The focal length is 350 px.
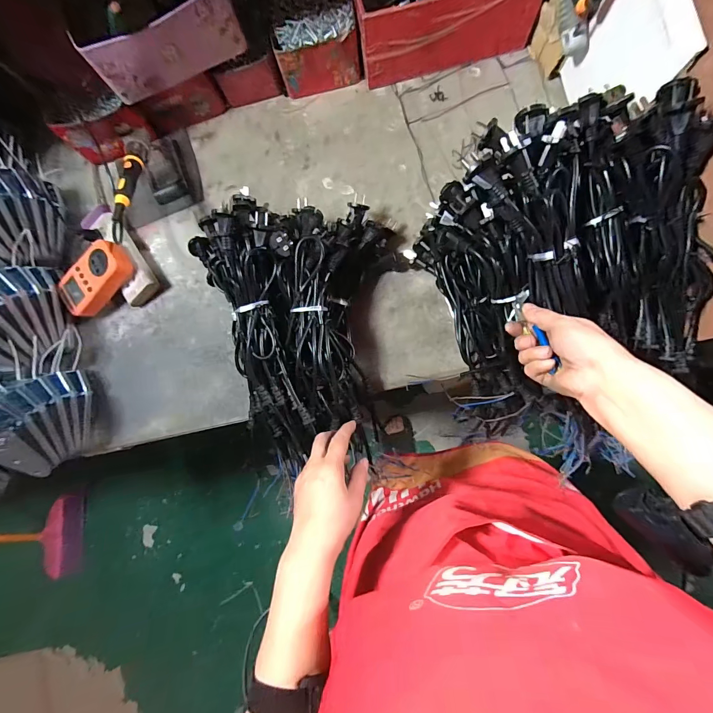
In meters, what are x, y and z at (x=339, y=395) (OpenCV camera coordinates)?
(-0.023, 0.054, 0.487)

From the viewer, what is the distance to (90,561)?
1333 millimetres

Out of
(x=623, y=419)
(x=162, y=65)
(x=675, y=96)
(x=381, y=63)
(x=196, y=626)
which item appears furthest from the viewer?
(x=196, y=626)

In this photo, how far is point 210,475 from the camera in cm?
138.4

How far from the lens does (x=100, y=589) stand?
133.1 centimetres

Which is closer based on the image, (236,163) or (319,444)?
(319,444)

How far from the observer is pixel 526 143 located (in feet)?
1.10

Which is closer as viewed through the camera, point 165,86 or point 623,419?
point 623,419

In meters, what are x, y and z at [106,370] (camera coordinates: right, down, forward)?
(-0.430, 0.024, 0.610)

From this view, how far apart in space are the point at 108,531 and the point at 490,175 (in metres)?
1.71

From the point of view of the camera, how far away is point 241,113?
61.4 centimetres

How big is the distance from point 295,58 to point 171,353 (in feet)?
1.64

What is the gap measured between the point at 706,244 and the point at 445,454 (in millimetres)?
489

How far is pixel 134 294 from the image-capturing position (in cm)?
58.7

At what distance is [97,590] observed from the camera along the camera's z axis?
1326mm

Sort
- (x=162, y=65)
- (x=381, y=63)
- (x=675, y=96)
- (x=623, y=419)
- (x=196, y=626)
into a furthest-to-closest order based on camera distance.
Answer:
1. (x=196, y=626)
2. (x=381, y=63)
3. (x=162, y=65)
4. (x=675, y=96)
5. (x=623, y=419)

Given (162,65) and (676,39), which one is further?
(162,65)

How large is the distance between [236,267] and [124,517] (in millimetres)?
1405

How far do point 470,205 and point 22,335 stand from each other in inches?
25.70

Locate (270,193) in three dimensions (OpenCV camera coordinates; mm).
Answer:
(-146, -276, 600)

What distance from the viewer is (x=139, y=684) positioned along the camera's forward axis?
4.182 ft

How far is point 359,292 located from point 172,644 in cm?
152.3

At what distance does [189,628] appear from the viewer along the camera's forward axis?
1.30 metres
